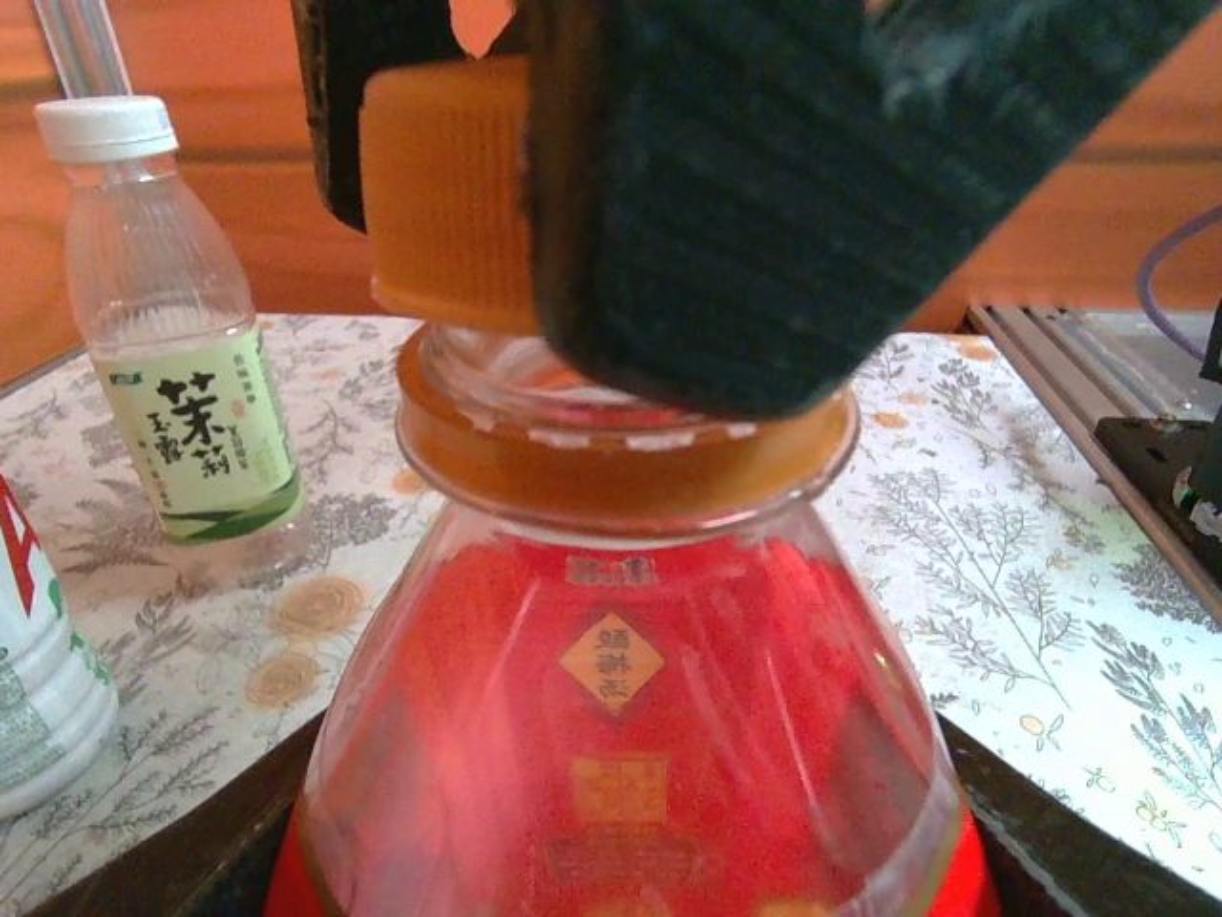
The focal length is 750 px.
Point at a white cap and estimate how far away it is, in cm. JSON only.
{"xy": [104, 128], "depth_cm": 24.8}
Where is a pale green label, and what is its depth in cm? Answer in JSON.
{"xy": [197, 411], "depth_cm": 29.1}
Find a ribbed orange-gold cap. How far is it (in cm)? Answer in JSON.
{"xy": [461, 191], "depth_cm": 5.2}
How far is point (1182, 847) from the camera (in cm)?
22.9
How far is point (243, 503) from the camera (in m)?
0.318
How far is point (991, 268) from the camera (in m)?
0.616
